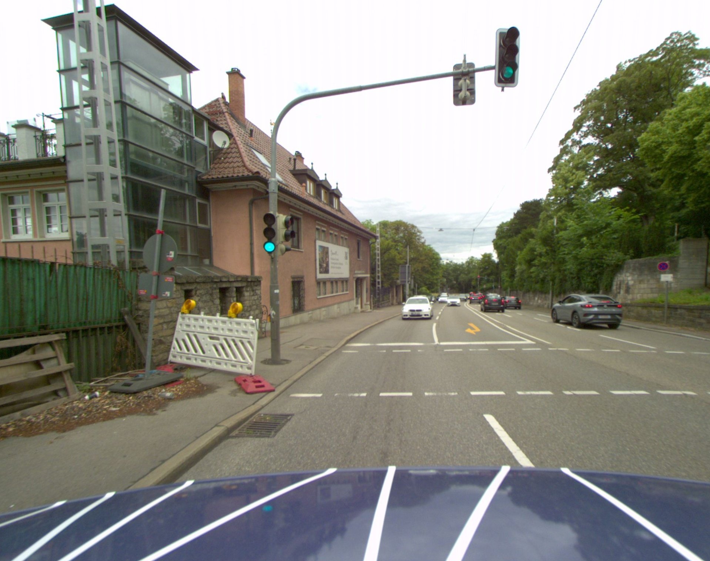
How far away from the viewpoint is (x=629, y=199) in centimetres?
3420

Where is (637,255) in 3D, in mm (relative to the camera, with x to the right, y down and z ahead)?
(16705, -1460, 18132)

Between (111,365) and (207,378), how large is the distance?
1.45 metres

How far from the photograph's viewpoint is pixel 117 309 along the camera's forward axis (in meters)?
6.08

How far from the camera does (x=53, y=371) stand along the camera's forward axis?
15.8 feet

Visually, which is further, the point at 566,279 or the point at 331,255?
the point at 566,279

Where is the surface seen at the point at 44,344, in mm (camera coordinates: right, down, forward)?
(-3983, 854, 4854)

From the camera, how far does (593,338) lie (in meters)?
11.4

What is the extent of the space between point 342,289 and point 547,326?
1255 cm

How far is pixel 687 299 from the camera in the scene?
13350 mm

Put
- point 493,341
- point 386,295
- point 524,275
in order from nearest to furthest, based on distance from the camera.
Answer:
point 493,341
point 386,295
point 524,275

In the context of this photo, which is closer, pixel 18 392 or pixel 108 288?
pixel 18 392

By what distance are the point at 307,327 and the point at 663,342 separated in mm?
13926

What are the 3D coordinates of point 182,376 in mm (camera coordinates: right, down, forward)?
(-3178, 1814, 6659)

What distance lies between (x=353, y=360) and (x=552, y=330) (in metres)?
10.4

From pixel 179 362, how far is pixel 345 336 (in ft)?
22.4

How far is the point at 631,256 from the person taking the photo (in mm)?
18170

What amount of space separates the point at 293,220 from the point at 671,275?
19.5 m

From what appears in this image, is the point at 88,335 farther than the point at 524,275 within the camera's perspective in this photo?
No

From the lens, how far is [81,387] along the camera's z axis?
5.40m

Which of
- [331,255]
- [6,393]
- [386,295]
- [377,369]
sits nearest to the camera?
[6,393]

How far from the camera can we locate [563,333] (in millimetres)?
12781

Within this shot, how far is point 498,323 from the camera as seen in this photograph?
56.7 ft
